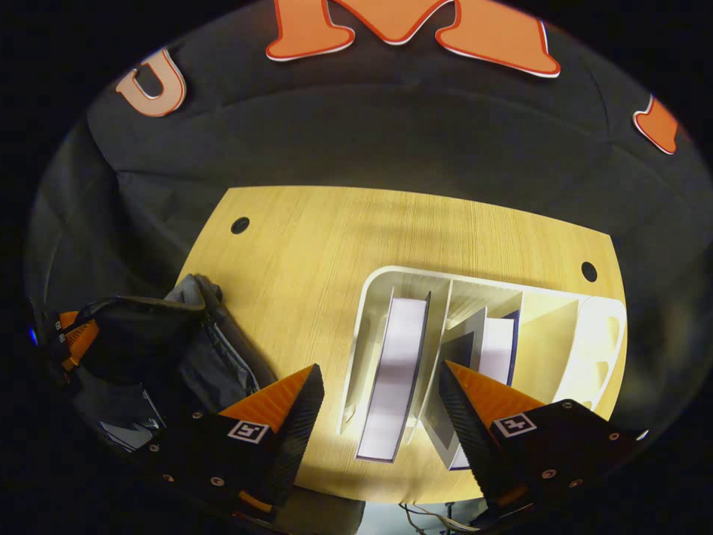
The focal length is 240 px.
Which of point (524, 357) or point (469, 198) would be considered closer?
point (524, 357)

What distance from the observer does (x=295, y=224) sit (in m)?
0.529

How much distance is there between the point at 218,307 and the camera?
428 mm

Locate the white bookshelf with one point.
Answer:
(370, 334)

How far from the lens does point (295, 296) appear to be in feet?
1.465

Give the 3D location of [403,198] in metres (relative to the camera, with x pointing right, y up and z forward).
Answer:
(0.105, 0.176, 0.513)

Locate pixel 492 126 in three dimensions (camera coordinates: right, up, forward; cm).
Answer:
(19.8, 24.2, 25.6)

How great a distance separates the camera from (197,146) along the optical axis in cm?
40.4

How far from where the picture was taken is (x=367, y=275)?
44.2 centimetres

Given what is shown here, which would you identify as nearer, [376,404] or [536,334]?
[376,404]

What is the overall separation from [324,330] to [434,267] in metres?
0.236

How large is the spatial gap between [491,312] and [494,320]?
0.454ft

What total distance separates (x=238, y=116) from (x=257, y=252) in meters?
0.339

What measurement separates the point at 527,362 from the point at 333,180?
562 mm

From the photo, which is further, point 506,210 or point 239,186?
point 239,186

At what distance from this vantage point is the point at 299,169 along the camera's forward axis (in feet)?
1.637

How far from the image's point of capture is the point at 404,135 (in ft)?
1.107

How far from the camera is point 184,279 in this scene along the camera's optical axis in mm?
458
